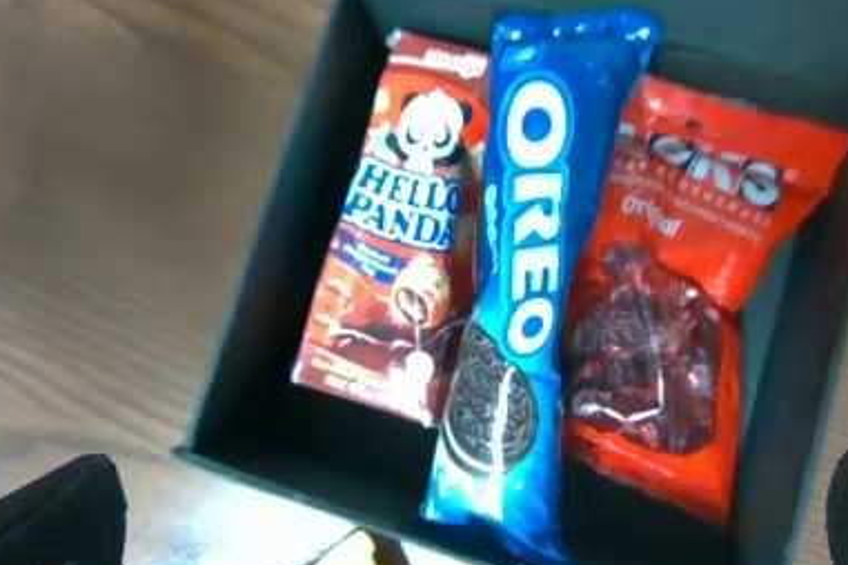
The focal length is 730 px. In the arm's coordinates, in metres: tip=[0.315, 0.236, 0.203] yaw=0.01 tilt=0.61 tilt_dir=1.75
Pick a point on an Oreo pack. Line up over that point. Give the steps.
Oreo pack: at (568, 58)
Spot straight below the gripper: (517, 433)
Offset right in the picture ≈ 0.018 m
Offset up in the picture ≈ 0.119 m
Picture right, in the arm's axes = (cos(yaw), sin(yaw)) = (cos(0.01), sin(0.01)) = (1.000, 0.010)
Picture up, in the arm's axes = (-sin(yaw), cos(yaw)) = (-0.010, 1.000)
Move = offset right × picture right + offset up × picture up = 0.018 × (1.000, 0.010) + 0.119 × (-0.010, 1.000) = (0.017, 0.119) m
New position = tip + move = (0.315, 0.236) + (0.017, 0.119) = (0.332, 0.355) m
Length of the move = √(0.017² + 0.119²) = 0.120 m
Lined up already (within 0.02 m)? 0.120 ≥ 0.02, so no
